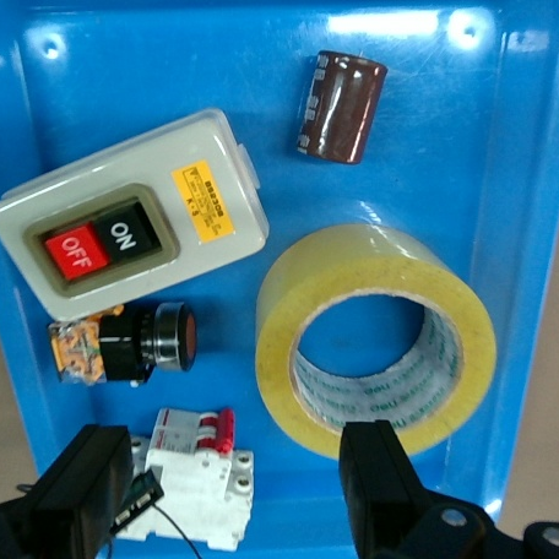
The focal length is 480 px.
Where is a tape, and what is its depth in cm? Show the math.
Position in the image: (435, 386)
Opposite edges: (258, 340), (494, 340)
Size in pixels = 494 − 258 = 236 px
True size ≈ 10.7 cm
Distance from the camera = focal length × true size ÷ size in pixels = 480 × 10.7 ÷ 236 = 21.8 cm
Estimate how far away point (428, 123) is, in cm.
22.4
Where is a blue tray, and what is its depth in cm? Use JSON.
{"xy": [50, 68], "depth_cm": 20.9}
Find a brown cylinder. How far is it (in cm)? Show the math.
Position in the image: (348, 81)
Opposite edges: (329, 160), (354, 56)
Size in pixels = √((354 − 329)² + (160 − 56)²) = 107 px
True size ≈ 4.2 cm
Distance from the camera = focal length × true size ÷ size in pixels = 480 × 4.2 ÷ 107 = 18.8 cm
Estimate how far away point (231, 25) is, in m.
0.21
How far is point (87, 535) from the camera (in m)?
0.11
